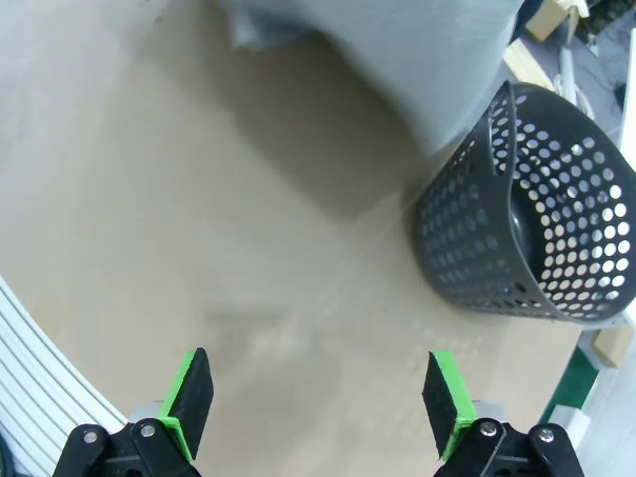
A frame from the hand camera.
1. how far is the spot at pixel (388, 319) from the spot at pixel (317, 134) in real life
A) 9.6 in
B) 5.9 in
A
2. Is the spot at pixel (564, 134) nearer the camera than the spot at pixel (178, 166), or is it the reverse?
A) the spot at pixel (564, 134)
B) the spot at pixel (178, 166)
A
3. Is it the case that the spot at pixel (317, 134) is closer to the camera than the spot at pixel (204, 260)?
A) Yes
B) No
B
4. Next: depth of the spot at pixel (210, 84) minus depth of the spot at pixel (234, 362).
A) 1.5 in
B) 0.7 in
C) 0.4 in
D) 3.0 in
D
